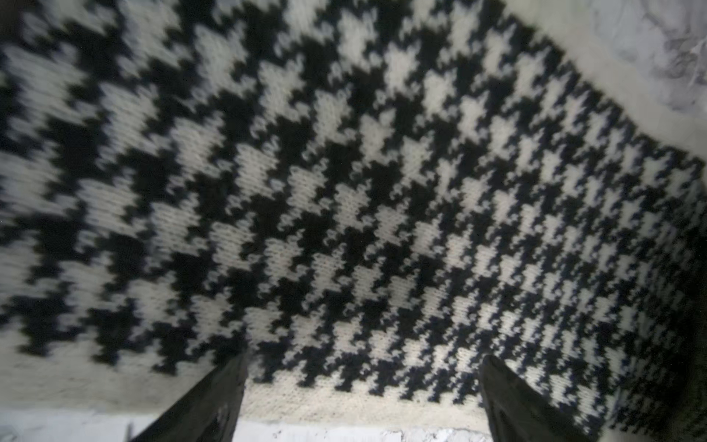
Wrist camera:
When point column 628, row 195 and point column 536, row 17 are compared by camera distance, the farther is point column 628, row 195.
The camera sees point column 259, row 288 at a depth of 4 in.
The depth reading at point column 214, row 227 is 3 in.
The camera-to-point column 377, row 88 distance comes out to 4 in.
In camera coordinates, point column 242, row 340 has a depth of 4 in.
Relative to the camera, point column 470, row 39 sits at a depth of 4 in.
